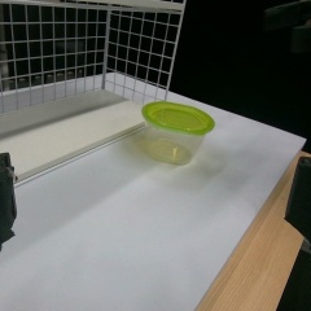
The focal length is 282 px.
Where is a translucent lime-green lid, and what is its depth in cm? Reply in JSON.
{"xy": [177, 117], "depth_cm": 42.7}
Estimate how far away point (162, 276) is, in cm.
24.3
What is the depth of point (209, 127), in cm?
37.4
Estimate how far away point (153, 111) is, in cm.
41.9
